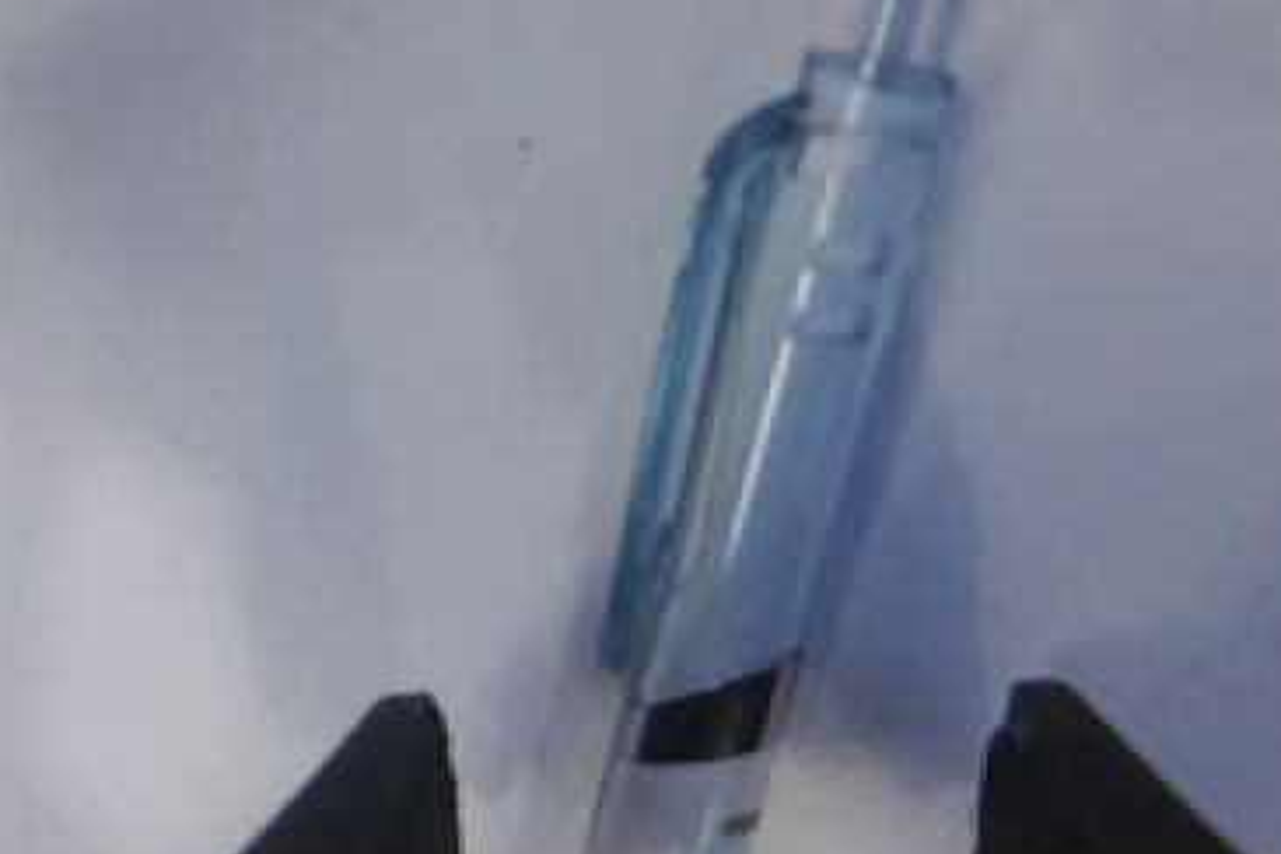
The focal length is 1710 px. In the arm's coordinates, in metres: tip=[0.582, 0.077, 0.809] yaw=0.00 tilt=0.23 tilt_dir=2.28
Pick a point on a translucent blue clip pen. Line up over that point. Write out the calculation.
Translucent blue clip pen: at (796, 271)
Going straight down, the gripper lands at: (707, 729)
Error right in the image ≈ 0.006 m
Error up in the image ≈ 0.032 m
Image right, in the arm's axes = (cos(yaw), sin(yaw)) = (cos(0.00), sin(0.00)) = (1.000, 0.000)
Image up, in the arm's axes = (-sin(yaw), cos(yaw)) = (0.000, 1.000)
Move = error right × image right + error up × image up = 0.006 × (1.000, 0.000) + 0.032 × (0.000, 1.000) = (0.006, 0.032) m
New position = tip + move = (0.582, 0.077) + (0.006, 0.032) = (0.588, 0.109) m
Length of the move = √(0.006² + 0.032²) = 0.033 m
Already lined up (within 0.02 m)? 0.033 ≥ 0.02, so no
